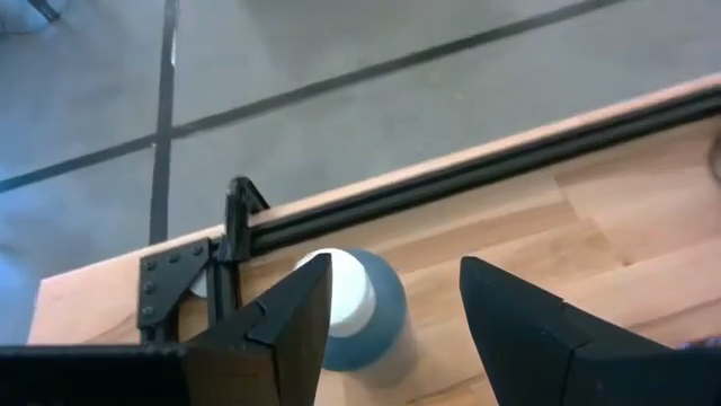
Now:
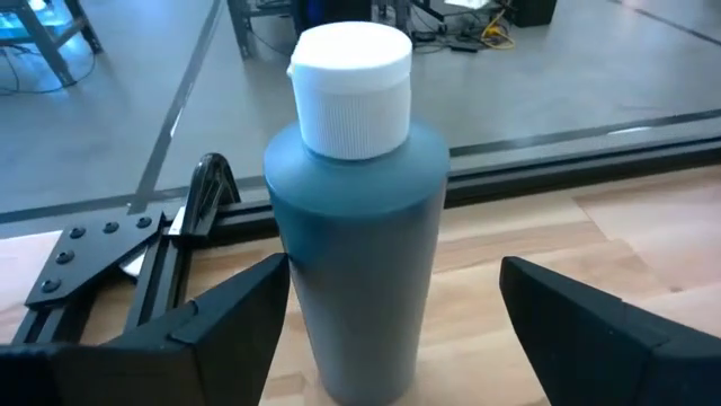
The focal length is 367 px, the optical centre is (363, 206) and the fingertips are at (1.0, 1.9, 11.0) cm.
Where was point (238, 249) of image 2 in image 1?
[273, 257]
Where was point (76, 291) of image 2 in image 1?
[168, 314]
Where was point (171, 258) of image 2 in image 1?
[226, 278]
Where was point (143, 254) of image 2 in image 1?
[204, 276]
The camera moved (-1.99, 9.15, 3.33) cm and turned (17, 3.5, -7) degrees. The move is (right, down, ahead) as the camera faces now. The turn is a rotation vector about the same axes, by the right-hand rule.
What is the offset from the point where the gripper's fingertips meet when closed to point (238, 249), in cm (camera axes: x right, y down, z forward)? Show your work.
Match in image 1: (273, 257)
Lens distortion: small
With the camera's turn undone = (273, 257) rotated by (-17, -3.5, 7) degrees = (226, 364)
Disparity in y = 364 − 249 = 115 px
Pixels from centre = 364 − 206 = 158 px
Depth = (focal length × move down − pixels from centre × move ahead) / disparity = (367 × 9.15 − 158 × 3.33) / 115 = (3358.05 − 526.14) / 115 = 2831.91 / 115 = 24.6 cm
Right of the camera = (x − centre x) × depth / focal length = (238 − 363) × 24.6 / 367 = -8.4 cm
Down from the camera = (y − centre y) × depth / focal length = (249 − 206) × 24.6 / 367 = 2.9 cm
Offset = (right, down, depth) − fingertips = (-8.4, 2.9, 24.6) − (1.0, 1.9, 11.0) = (-9.4, 1.0, 13.6) cm
Between the fingers? no
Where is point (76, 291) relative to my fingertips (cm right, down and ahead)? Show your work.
Match in image 1: (168, 314)
Lens distortion: small
With the camera's turn undone = (168, 314) rotated by (-17, -3.5, 7) degrees = (86, 422)
Disparity in y = 422 − 291 = 131 px
Pixels from centre = 422 − 206 = 216 px
Depth = (focal length × move down − pixels from centre × move ahead) / disparity = (367 × 9.15 − 216 × 3.33) / 131 = (3358.05 − 719.28) / 131 = 2638.77 / 131 = 20.1 cm
Right of the camera ≈ -16.0 cm
Down from the camera ≈ 4.8 cm
Offset = (right, down, depth) − fingertips = (-16.0, 4.8, 20.1) − (1.0, 1.9, 11.0) = (-17.0, 2.9, 9.1) cm
Between the fingers? no
